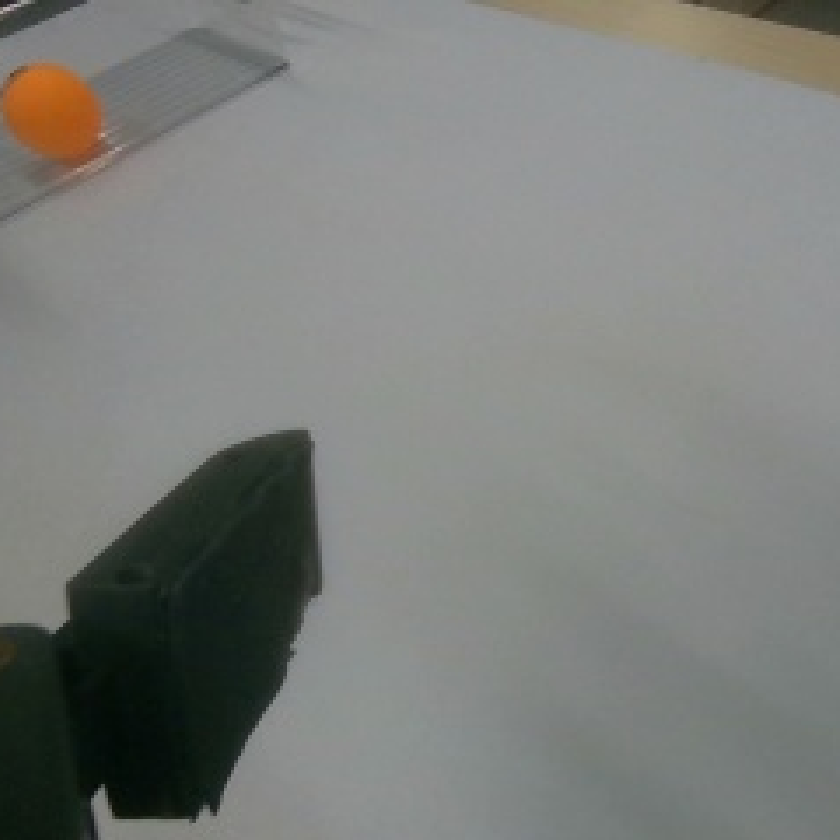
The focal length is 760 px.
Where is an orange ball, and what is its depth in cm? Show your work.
Position in the image: (50, 110)
Edge pixels: (52, 64), (52, 159)
Span in pixels = 159 − 64 = 95 px
True span ≈ 4.1 cm
Depth = focal length × true span ÷ span in pixels = 760 × 4.1 ÷ 95 = 32.8 cm
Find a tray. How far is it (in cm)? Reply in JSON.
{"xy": [145, 96], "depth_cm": 40.2}
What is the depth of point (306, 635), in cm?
20.0
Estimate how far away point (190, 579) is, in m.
0.065
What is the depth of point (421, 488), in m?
0.228
